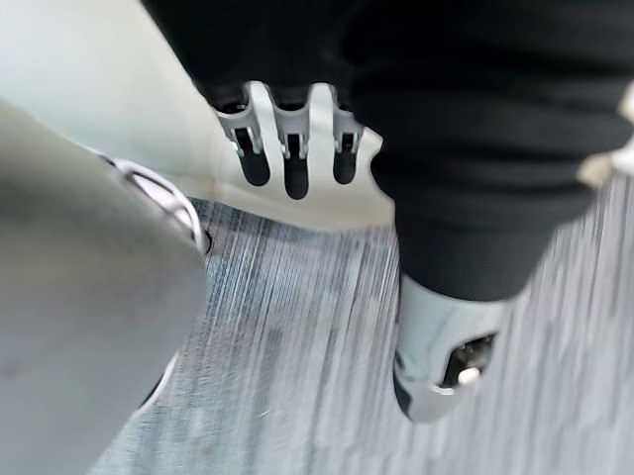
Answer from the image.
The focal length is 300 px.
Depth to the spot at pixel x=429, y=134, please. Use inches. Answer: Around 2.7 in.
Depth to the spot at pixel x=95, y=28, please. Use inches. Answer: Around 9.0 in.
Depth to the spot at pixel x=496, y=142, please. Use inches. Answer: Around 2.6 in.
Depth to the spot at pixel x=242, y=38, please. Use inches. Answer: Around 3.5 in.
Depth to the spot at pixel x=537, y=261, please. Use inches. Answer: Around 3.3 in.
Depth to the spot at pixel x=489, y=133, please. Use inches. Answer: Around 2.5 in.
